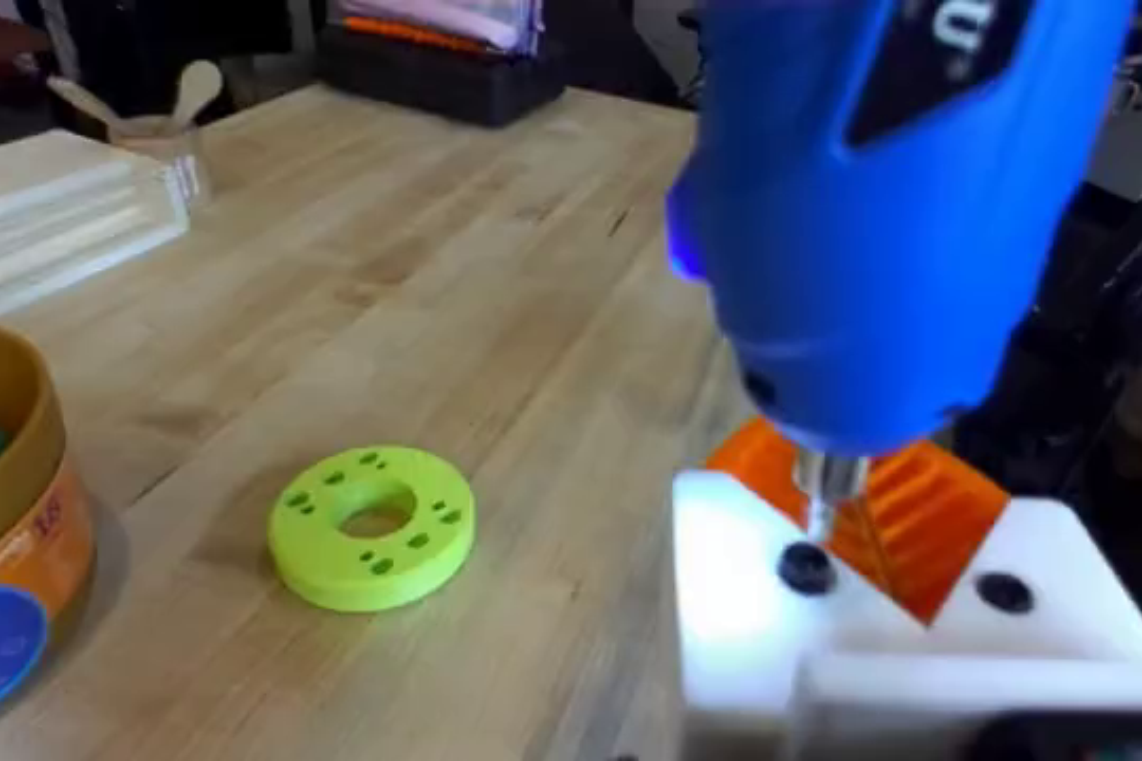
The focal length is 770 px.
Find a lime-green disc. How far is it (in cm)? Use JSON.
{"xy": [350, 571], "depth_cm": 31.9}
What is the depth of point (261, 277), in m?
0.53
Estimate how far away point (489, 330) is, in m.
0.51
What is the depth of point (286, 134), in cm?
74.5
